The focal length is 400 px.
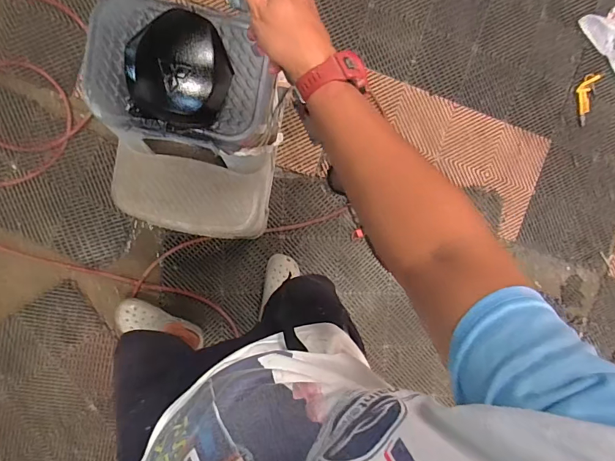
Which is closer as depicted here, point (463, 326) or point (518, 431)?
point (518, 431)

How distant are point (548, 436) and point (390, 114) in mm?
1328

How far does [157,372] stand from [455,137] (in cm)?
125.6

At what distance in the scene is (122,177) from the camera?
1021 millimetres

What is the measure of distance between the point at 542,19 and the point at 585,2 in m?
0.183

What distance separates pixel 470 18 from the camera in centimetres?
140.1

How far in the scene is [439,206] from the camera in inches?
13.33

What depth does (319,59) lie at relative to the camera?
401mm

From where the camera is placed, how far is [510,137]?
1.480m

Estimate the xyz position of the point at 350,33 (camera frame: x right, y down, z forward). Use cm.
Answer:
(15.0, -68.2, 139.2)

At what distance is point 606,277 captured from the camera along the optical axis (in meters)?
1.583

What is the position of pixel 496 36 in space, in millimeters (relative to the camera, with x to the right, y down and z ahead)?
(666, -685, 1425)

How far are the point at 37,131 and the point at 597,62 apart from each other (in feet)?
6.334

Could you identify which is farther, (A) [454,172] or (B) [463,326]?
(A) [454,172]

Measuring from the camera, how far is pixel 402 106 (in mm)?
1414

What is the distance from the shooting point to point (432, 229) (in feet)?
1.112

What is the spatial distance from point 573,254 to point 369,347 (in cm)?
87.2

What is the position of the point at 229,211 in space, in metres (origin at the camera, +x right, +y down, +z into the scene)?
(-0.205, -0.051, 1.060)

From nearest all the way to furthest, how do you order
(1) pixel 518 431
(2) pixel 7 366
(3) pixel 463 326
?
(1) pixel 518 431 → (3) pixel 463 326 → (2) pixel 7 366

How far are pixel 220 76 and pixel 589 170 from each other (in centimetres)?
147.6

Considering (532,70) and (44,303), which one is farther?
(532,70)

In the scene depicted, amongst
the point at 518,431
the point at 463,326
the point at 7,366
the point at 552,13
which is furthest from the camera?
the point at 552,13

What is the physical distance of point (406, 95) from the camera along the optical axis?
4.638 ft
